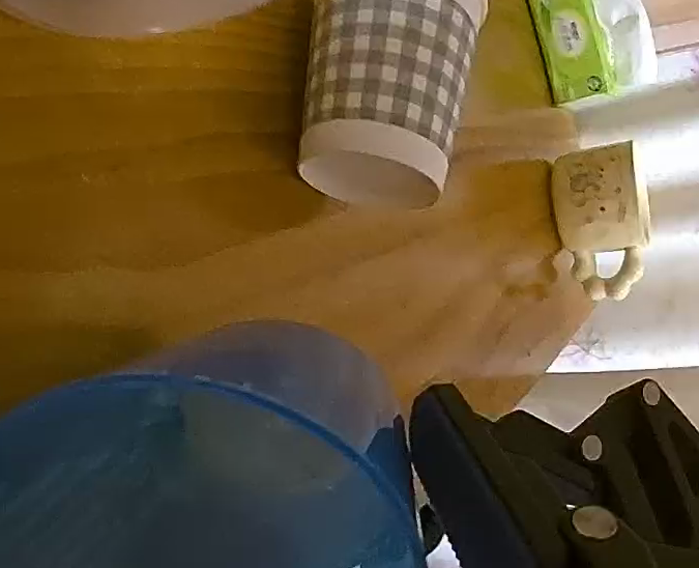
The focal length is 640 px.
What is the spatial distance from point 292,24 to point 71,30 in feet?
0.356

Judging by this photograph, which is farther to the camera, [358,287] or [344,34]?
[358,287]

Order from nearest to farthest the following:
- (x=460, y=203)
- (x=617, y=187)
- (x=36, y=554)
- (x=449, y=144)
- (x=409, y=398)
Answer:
1. (x=36, y=554)
2. (x=449, y=144)
3. (x=409, y=398)
4. (x=460, y=203)
5. (x=617, y=187)

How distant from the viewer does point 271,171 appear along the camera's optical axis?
219 mm

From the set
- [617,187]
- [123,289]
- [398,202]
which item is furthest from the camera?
[617,187]

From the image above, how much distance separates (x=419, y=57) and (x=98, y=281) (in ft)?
0.415

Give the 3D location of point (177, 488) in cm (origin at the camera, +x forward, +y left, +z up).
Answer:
(8.2, 2.2, -2.8)

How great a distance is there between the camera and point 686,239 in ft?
2.254

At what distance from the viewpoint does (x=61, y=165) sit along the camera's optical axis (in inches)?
5.79

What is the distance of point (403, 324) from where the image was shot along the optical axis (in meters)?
0.294

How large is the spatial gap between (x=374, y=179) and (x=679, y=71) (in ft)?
1.929

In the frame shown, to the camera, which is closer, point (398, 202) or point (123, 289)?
point (123, 289)

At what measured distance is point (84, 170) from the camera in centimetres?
15.3

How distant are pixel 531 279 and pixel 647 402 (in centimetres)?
31.0

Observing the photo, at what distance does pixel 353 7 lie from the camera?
0.682 feet

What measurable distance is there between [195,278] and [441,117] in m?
0.098

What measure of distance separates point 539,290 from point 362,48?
32.9 cm

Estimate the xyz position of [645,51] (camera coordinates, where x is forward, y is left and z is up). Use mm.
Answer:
(560, -309, 217)

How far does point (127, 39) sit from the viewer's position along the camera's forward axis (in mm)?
167

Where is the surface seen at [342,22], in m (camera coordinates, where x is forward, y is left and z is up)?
(0.209, 0.000, 0.090)

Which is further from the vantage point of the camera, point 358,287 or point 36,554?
point 358,287

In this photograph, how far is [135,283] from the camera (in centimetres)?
16.6

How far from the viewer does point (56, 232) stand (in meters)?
0.145
